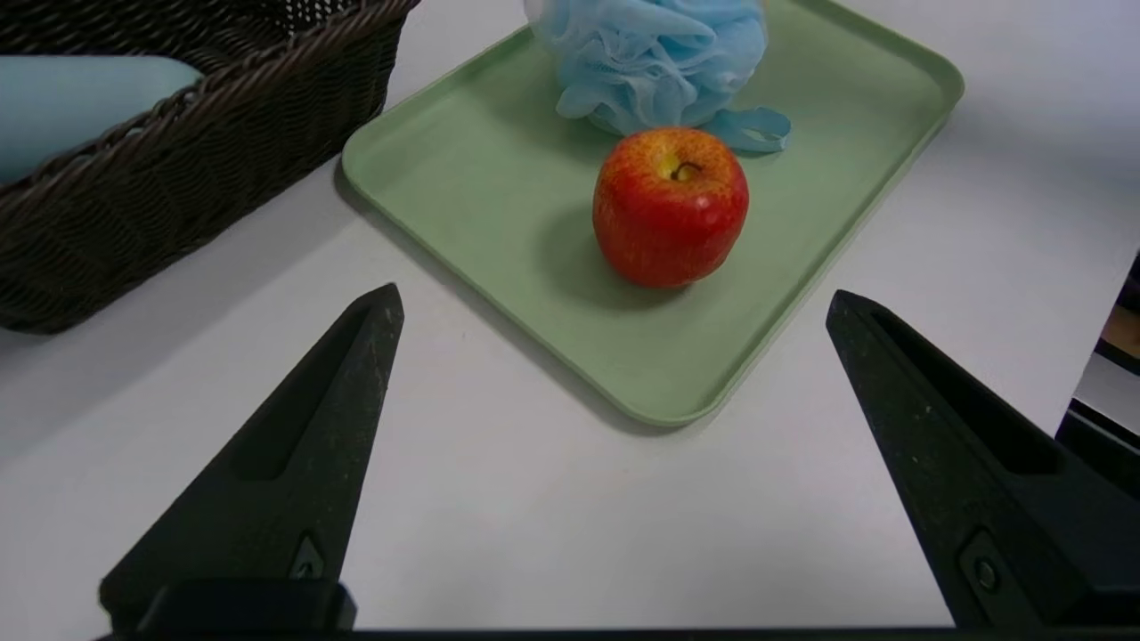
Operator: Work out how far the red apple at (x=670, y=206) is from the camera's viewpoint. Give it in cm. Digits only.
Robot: 26.5
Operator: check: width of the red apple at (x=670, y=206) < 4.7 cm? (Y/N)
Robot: N
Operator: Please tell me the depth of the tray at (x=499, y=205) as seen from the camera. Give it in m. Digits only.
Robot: 0.344
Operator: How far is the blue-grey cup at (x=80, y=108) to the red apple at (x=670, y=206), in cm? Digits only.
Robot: 27.6
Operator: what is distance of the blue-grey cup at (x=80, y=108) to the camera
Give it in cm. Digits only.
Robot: 26.3
